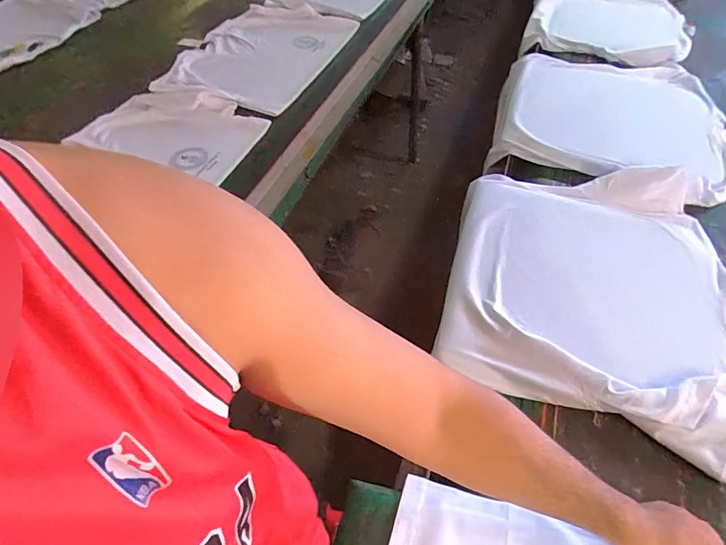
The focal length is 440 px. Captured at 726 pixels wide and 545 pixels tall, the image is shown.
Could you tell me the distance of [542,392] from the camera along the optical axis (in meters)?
0.594

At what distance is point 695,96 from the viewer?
1031 mm

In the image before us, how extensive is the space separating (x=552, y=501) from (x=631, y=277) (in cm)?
44.3

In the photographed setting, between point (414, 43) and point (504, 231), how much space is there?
1.325 meters

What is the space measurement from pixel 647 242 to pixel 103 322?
2.619ft

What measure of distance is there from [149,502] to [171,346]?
72 mm

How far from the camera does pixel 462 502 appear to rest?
50.0cm

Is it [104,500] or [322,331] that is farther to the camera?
[322,331]

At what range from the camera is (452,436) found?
36.6 centimetres

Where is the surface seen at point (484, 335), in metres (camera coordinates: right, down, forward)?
(0.176, 0.090, 0.621)

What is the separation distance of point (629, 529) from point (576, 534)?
10.4 centimetres

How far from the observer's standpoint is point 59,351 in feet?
0.597

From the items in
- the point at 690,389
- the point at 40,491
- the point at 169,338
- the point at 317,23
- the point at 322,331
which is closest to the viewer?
the point at 40,491

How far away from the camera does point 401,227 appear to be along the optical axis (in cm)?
203.8

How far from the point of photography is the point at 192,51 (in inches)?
46.19

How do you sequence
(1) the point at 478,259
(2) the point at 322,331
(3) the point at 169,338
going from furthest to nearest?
(1) the point at 478,259 → (2) the point at 322,331 → (3) the point at 169,338

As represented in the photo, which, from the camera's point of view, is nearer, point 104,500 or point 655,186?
point 104,500

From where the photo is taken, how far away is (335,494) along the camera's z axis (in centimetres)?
63.2

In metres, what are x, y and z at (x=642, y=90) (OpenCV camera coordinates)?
(0.691, -0.449, 1.028)

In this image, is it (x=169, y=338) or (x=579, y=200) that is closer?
(x=169, y=338)

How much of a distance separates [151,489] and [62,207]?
130 mm

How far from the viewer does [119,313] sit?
0.660 ft

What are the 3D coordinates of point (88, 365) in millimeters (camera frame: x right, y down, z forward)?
(-107, 37, 189)
